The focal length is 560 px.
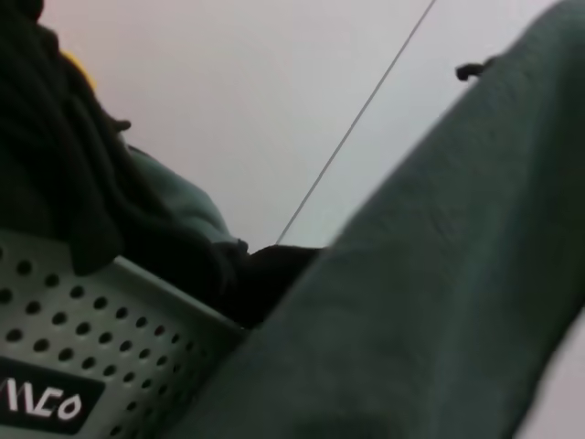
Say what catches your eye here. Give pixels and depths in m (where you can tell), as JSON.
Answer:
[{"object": "towel", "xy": [421, 301]}, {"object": "box wall", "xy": [109, 367], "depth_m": 0.205}]

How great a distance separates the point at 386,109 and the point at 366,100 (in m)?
0.03

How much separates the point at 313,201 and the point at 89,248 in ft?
1.61

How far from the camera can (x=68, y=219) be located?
6.07 inches

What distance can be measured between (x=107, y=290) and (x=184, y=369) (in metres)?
0.06

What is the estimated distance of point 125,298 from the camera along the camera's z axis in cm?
20.0

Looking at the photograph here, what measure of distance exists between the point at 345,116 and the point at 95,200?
0.52 m

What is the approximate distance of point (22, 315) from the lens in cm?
17.7

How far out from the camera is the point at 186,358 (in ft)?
0.76

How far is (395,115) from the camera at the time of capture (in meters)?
0.69

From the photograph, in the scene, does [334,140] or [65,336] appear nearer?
[65,336]

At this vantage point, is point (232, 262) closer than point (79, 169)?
No

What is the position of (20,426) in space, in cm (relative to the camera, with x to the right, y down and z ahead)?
(-8.8, 6.8, 18.7)

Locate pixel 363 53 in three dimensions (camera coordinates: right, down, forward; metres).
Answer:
(0.089, -0.194, 0.644)

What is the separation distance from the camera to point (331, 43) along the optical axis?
619mm

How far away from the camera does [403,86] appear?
27.04 inches

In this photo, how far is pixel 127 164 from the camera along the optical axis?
18.5 cm
